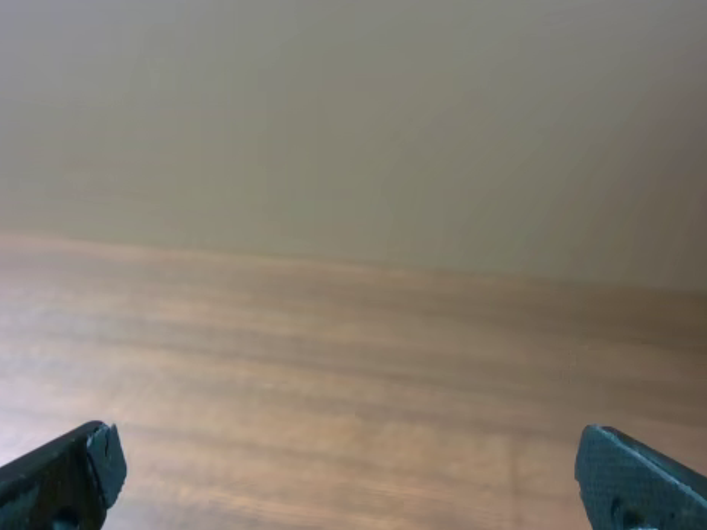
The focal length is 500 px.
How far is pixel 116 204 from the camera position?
2.140ft

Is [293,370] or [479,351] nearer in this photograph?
[293,370]

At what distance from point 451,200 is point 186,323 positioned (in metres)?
0.323

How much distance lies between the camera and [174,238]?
66.1 centimetres

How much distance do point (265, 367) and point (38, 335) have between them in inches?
8.97

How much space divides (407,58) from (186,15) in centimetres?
24.5

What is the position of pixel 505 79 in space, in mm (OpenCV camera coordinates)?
(157, -192, 513)

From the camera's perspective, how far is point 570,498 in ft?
1.033

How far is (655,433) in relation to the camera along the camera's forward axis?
37.1 cm

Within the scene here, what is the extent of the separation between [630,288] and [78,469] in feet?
2.078

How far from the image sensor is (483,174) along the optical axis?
1.834ft

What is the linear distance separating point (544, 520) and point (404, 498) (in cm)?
8.6

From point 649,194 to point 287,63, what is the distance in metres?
0.422

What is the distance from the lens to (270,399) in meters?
0.393

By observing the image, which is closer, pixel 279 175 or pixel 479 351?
pixel 479 351

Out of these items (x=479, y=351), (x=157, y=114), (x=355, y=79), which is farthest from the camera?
(x=157, y=114)

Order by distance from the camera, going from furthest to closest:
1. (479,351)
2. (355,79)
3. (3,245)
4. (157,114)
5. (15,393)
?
1. (3,245)
2. (157,114)
3. (355,79)
4. (479,351)
5. (15,393)

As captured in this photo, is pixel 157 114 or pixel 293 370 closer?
pixel 293 370

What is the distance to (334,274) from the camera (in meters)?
0.605

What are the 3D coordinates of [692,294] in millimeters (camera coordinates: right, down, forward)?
(399, 35, 579)

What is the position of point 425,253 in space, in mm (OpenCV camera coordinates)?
(90, -14, 613)

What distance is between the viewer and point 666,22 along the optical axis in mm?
468

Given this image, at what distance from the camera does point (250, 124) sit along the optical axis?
57.6 cm
